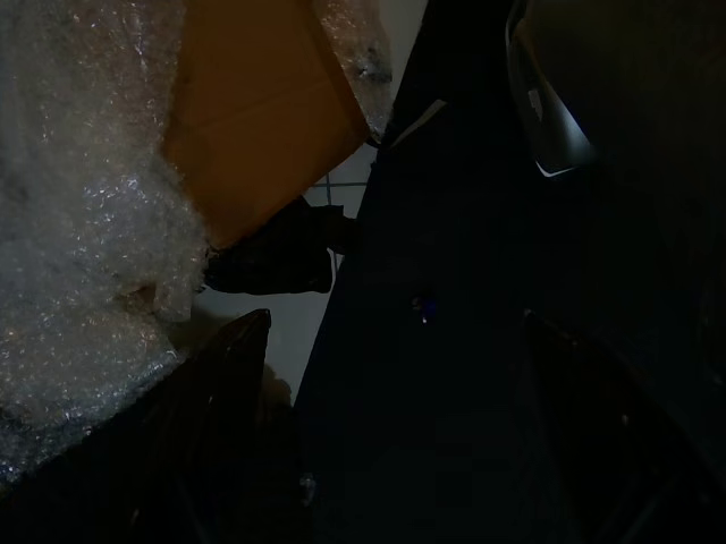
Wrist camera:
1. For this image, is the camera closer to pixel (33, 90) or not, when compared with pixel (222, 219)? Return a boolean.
true
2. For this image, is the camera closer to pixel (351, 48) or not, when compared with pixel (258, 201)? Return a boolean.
false
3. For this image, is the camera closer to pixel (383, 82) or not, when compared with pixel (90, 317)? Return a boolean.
false
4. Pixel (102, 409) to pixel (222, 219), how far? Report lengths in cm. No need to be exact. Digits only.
15
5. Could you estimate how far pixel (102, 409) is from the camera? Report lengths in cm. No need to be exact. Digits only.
31
